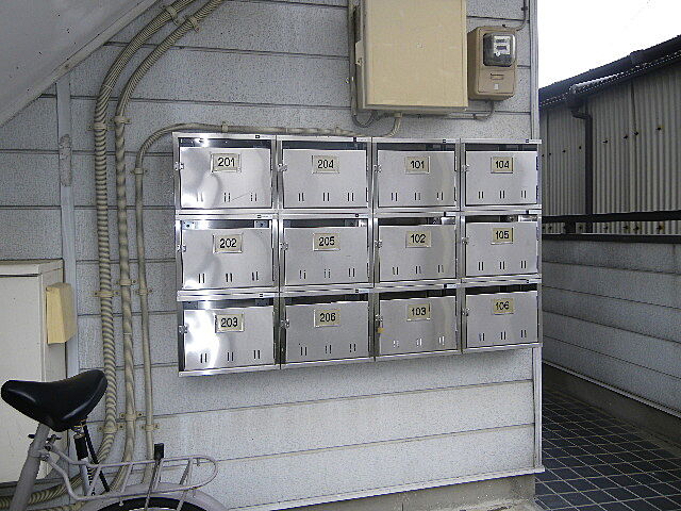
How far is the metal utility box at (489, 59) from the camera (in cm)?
208.2
